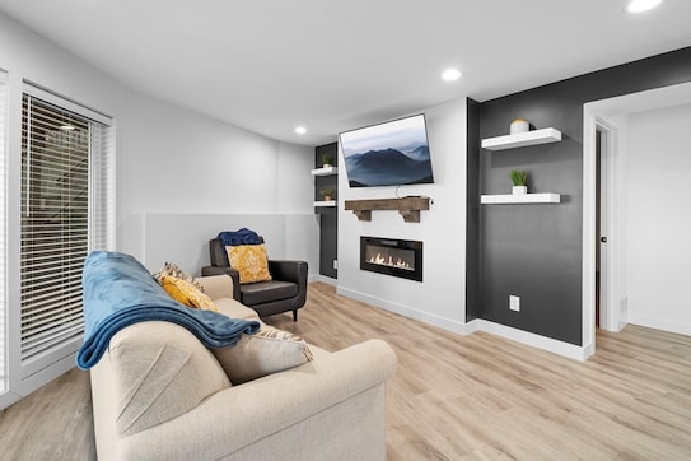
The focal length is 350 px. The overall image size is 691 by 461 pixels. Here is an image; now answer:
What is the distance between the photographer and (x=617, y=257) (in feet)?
11.8

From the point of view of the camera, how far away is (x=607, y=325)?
360 centimetres

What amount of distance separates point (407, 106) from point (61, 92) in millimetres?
2984

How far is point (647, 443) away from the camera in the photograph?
75.0 inches

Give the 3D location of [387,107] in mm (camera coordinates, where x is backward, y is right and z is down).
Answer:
(-3750, 453, -1333)

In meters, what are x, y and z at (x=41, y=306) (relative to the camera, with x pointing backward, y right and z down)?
(-2.46, -2.11, 0.52)

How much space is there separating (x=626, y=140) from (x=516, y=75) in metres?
1.77

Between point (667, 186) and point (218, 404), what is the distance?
4419 mm

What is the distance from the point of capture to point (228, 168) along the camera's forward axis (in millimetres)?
4690

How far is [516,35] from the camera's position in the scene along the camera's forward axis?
2.19 metres

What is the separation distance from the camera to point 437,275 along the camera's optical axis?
3.76 m

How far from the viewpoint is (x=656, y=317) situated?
3.64 meters

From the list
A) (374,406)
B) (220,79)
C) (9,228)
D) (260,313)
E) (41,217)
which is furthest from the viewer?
(260,313)

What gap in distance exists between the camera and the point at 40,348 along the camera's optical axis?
2.40m

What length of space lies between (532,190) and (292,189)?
3.57m

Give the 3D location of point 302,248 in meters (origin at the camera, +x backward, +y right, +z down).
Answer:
(-5.68, -0.70, 0.28)

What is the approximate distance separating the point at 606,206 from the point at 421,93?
2182 mm

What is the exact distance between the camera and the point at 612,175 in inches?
138

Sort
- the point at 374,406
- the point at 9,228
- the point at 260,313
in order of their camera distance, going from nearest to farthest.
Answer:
1. the point at 374,406
2. the point at 9,228
3. the point at 260,313

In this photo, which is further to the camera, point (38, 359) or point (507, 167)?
point (507, 167)

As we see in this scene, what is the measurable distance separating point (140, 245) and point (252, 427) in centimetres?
306

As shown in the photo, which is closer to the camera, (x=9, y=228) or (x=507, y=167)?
(x=9, y=228)

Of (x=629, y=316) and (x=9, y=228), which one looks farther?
(x=629, y=316)
